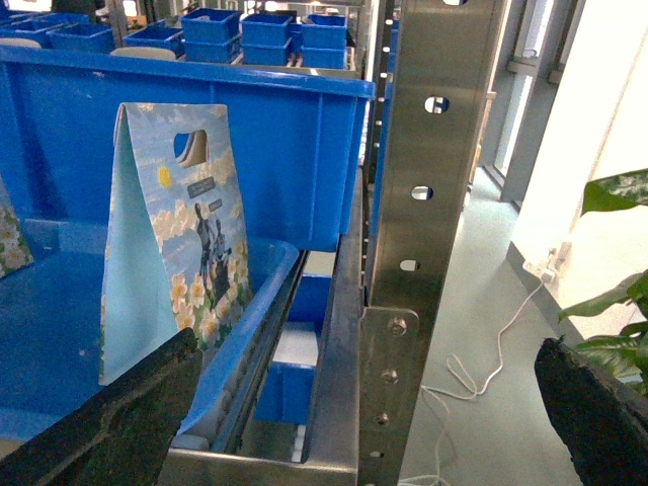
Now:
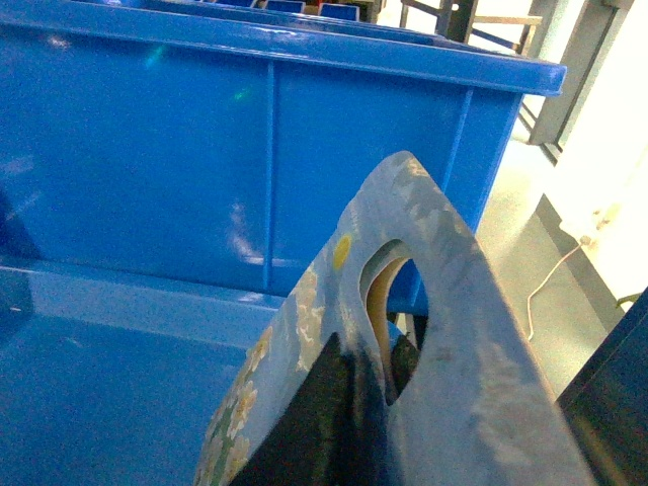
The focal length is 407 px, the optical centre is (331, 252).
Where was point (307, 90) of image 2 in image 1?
[231, 99]
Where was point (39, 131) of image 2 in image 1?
[77, 128]
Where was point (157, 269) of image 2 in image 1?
hidden
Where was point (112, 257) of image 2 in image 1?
hidden
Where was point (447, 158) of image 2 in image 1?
[315, 137]
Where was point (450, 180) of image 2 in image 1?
[318, 156]
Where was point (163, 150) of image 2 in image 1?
hidden
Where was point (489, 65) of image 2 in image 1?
[328, 82]
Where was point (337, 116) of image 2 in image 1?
[249, 114]
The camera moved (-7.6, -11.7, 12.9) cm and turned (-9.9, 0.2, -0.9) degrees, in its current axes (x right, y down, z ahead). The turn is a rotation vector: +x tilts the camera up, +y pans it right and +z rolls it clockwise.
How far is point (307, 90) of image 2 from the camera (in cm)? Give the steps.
Same point in image 1: (231, 99)
Lens distortion: small
Without the rotation = (231, 99) rotated by (9.9, -0.2, 0.9) degrees = (224, 10)
Shift in x = 224 − 307 = -83 px
Pixels from centre = 224 − 331 = -107 px
Depth = (focal length × move right − pixels from centre × move ahead) / shift = (407 × (-7.6) − (-107) × 12.9) / (-83) = (-3093.2 − (-1380.3)) / (-83) = -1712.9 / (-83) = 20.6 cm
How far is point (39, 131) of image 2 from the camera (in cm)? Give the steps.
Same point in image 1: (77, 128)
Lens distortion: small
Without the rotation = (77, 128) rotated by (9.9, -0.2, 0.9) degrees = (59, 41)
Shift in y = 41 − 131 = -90 px
Pixels from centre = 41 − 252 = -211 px
Depth = (focal length × move down − pixels from centre × move ahead) / shift = (407 × (-11.7) − (-211) × 12.9) / (-90) = (-4761.9 − (-2721.9)) / (-90) = -2040 / (-90) = 22.7 cm
